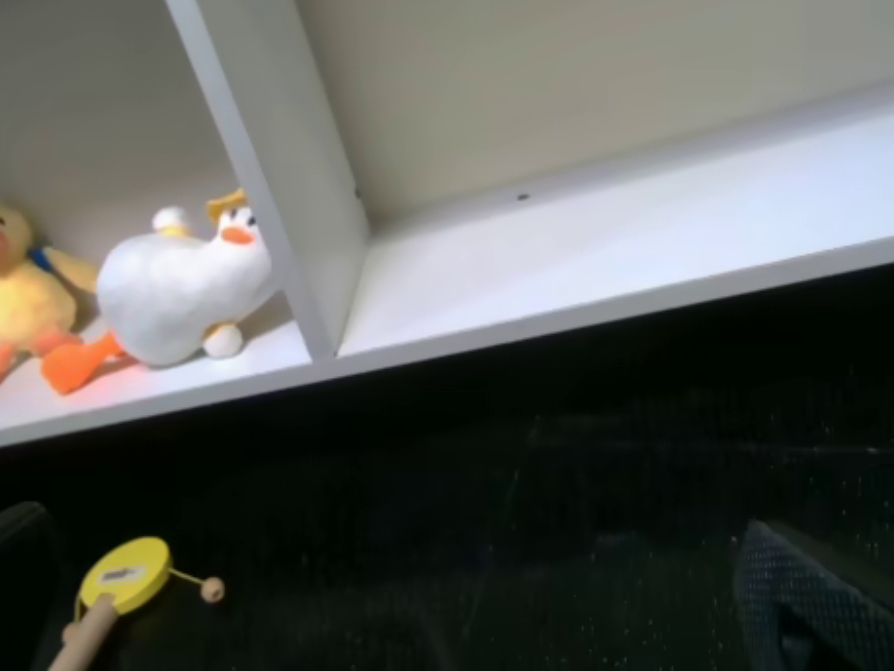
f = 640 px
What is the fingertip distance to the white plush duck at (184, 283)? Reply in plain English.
Distance from the fingertips to the white plush duck at (184, 283): 0.266 meters.
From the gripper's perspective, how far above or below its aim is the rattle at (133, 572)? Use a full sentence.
In the gripper's frame, the rattle at (133, 572) sits relative to its pointing line, up or down, at 0.211 meters down.
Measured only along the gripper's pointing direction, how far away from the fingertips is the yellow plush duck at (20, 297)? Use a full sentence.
Projected onto the approach axis, the distance from the fingertips to the yellow plush duck at (20, 297) comes to 0.324 meters.
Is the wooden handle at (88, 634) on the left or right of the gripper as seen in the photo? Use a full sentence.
For alignment with the wooden handle at (88, 634), the direction of travel is left.
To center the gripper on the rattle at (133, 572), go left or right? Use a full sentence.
The rattle at (133, 572) is positioned to the gripper's left.
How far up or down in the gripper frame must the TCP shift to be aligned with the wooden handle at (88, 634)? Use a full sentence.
Relative to where the jaws point in the wrist view, the wooden handle at (88, 634) is 0.209 meters down.
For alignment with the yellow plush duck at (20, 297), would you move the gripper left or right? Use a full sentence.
Relative to my fingers, the yellow plush duck at (20, 297) is on my left.
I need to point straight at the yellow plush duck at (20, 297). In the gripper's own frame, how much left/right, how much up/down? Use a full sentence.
In gripper coordinates, pointing the fingers straight at the yellow plush duck at (20, 297) calls for a shift of 0.245 meters left and 0.120 meters down.
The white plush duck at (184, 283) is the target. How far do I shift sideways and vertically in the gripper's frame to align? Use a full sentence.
The in-plane displacement from the gripper axis to the white plush duck at (184, 283) amounts to 0.100 meters left and 0.069 meters down.
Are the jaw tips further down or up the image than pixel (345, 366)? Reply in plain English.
The jaw tips are further down in the image.
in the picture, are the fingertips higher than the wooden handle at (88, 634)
Yes.
